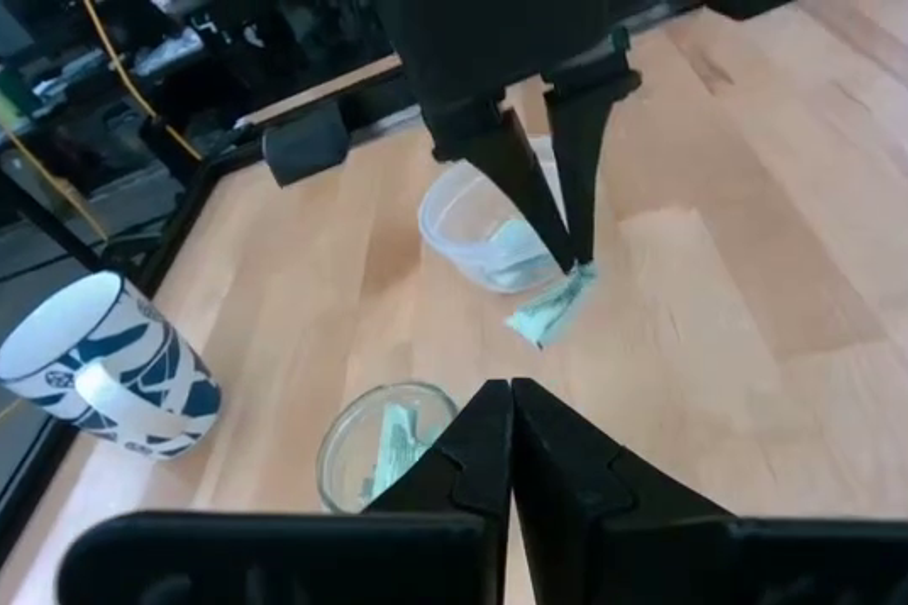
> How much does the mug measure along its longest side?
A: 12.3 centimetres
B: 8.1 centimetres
A: 12.3 centimetres
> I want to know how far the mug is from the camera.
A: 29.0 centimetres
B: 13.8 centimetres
A: 29.0 centimetres
